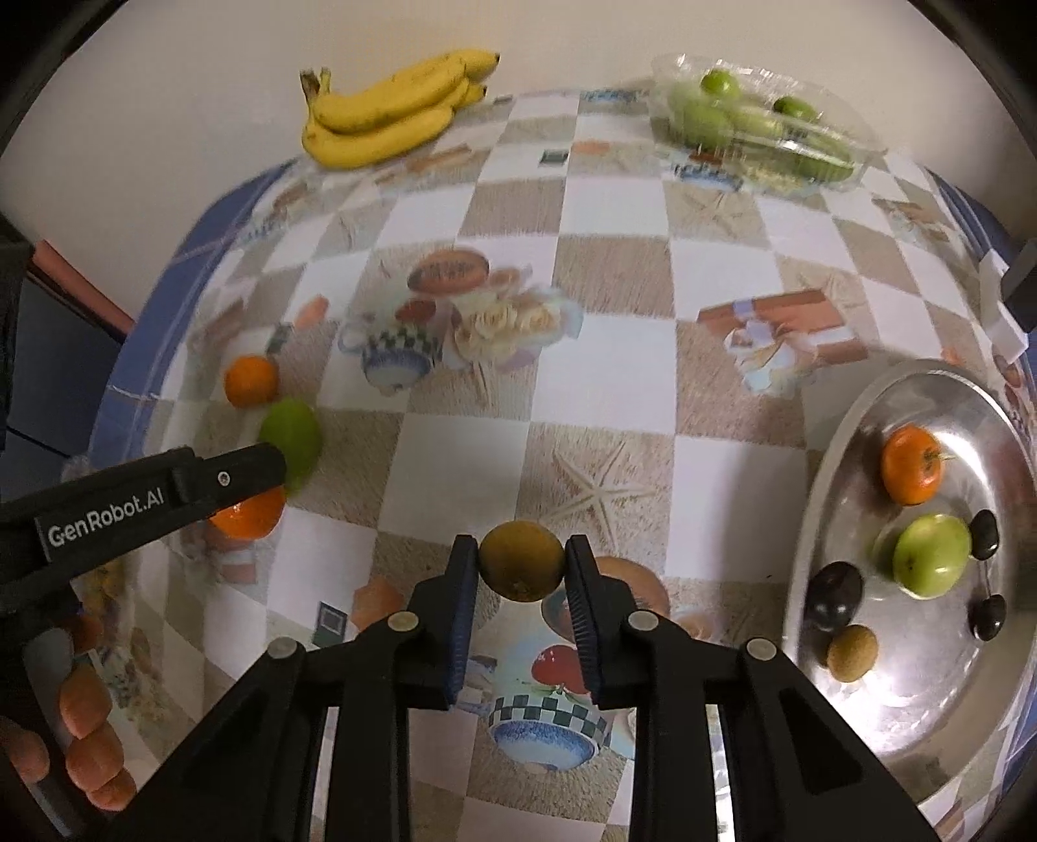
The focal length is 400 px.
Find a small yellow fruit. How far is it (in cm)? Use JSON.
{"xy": [520, 554], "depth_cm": 11.2}
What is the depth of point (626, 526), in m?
0.160
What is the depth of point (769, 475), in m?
0.151
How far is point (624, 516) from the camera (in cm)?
16.1
